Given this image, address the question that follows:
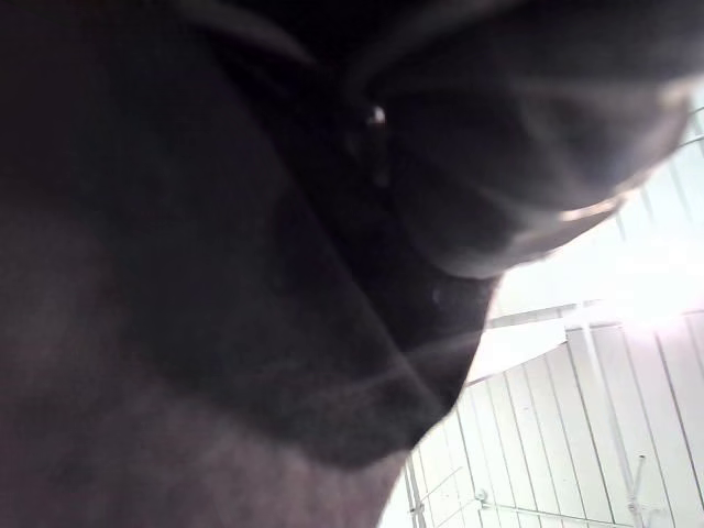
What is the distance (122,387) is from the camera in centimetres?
4.8

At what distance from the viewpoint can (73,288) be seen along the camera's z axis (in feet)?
0.155

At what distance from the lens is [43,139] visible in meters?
0.047

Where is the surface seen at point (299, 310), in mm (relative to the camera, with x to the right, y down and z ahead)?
(-12, 7, 61)

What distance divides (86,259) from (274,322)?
0.029 m

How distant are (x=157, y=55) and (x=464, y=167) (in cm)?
5.3

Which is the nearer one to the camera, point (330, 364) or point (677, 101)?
point (677, 101)

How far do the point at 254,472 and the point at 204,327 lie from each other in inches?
1.02

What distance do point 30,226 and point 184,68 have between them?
34mm

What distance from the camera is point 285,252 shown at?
0.199 ft

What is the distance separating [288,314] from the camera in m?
0.060

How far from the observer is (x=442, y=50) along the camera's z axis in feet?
0.142

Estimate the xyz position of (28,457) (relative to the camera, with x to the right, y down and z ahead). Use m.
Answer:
(-0.043, 0.023, 0.041)

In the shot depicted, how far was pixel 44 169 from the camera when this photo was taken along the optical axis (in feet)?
0.153

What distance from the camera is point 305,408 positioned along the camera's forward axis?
6.0 cm

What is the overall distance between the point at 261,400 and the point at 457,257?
4.5cm

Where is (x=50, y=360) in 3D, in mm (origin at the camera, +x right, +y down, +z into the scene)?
(-43, 12, 45)

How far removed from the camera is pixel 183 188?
0.180ft

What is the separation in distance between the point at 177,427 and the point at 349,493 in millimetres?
35
